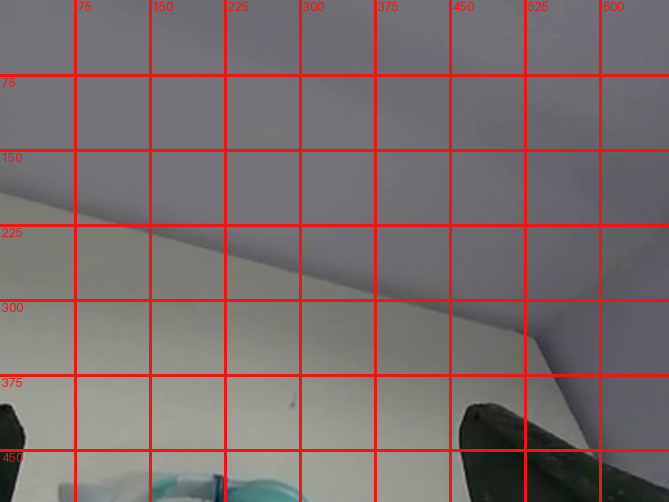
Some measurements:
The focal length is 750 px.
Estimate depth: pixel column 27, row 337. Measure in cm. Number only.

58.7

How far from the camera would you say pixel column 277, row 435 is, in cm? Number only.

66.6

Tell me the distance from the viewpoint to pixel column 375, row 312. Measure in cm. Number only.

89.4

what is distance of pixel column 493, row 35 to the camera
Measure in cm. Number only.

72.2

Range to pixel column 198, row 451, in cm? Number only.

60.4

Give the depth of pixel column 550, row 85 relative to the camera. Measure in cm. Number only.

77.9

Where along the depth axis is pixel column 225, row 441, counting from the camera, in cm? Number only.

62.7

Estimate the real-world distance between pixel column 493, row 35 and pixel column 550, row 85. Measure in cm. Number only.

9.5

